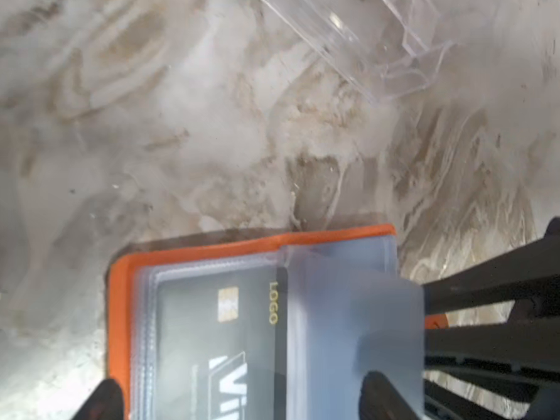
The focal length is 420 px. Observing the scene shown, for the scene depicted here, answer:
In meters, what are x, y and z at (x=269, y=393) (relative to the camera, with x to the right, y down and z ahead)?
(-0.005, 0.066, 0.173)

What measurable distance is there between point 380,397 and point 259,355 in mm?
84

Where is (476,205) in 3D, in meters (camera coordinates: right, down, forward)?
(0.131, -0.005, 0.302)

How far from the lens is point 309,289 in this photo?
0.18 metres

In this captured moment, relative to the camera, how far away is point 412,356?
5.79 inches

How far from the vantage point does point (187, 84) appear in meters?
0.15

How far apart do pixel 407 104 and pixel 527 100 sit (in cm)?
16.0

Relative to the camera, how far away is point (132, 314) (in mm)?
142

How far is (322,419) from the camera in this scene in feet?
0.58

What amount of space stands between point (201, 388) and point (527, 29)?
13.66 inches

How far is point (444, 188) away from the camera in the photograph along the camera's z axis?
27.4 centimetres

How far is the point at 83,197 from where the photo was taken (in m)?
0.13

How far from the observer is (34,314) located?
128mm

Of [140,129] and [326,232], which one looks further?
[326,232]

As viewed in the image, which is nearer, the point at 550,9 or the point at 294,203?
the point at 294,203

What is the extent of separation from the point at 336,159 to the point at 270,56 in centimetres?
5.9

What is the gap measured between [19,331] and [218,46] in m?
0.12

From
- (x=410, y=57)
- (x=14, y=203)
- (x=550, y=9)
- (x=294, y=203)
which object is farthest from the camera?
(x=550, y=9)

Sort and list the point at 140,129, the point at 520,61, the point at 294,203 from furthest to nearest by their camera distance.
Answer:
the point at 520,61, the point at 294,203, the point at 140,129

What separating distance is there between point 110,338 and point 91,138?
63 mm

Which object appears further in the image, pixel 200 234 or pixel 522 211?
pixel 522 211

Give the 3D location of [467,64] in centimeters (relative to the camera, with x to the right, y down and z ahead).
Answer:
(12.3, -9.1, 28.5)

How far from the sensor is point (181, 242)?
15.8 centimetres
